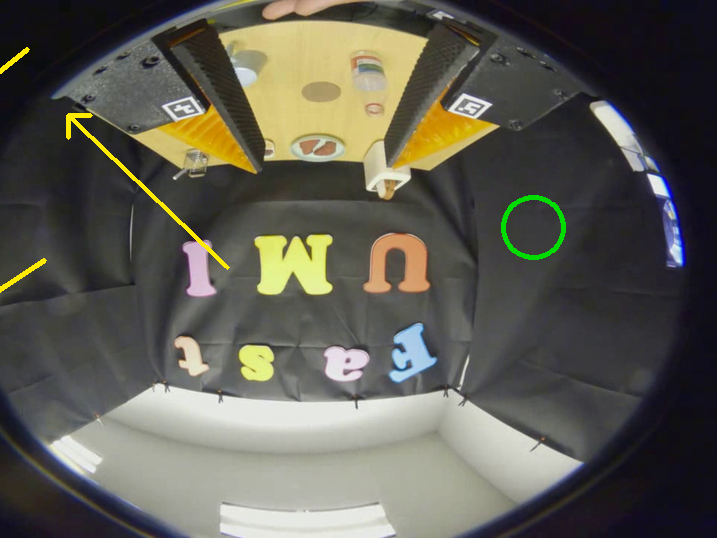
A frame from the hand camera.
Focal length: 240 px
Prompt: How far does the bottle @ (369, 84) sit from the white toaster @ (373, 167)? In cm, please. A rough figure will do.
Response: The white toaster @ (373, 167) and the bottle @ (369, 84) are 50 cm apart.

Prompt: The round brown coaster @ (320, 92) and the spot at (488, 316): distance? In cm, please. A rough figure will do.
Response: The 3D distance between the round brown coaster @ (320, 92) and the spot at (488, 316) comes to 125 cm.

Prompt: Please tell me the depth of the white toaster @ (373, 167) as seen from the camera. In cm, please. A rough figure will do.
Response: The white toaster @ (373, 167) appears at a camera distance of 77 cm.

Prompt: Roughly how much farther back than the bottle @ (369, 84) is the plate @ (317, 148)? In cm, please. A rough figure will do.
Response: The depth of the plate @ (317, 148) exceeds that of the bottle @ (369, 84) by 48 cm.

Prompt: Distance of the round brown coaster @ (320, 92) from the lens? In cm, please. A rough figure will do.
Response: In camera coordinates, the round brown coaster @ (320, 92) has a depth of 42 cm.

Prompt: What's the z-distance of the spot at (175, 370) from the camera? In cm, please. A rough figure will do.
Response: Measured from the camera, the spot at (175, 370) is 104 cm away.

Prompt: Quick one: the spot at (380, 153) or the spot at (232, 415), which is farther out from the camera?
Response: Seen from the camera, of the spot at (232, 415) and the spot at (380, 153) the further one is the spot at (232, 415).

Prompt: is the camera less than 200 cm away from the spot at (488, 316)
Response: Yes.

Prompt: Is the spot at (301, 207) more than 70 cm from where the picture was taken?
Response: Yes.

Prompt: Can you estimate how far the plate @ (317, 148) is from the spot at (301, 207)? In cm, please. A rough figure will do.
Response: The segment joining the spot at (301, 207) and the plate @ (317, 148) has a length of 32 cm.

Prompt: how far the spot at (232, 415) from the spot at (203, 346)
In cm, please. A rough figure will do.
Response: The real-world distance between the spot at (232, 415) and the spot at (203, 346) is approximately 67 cm.

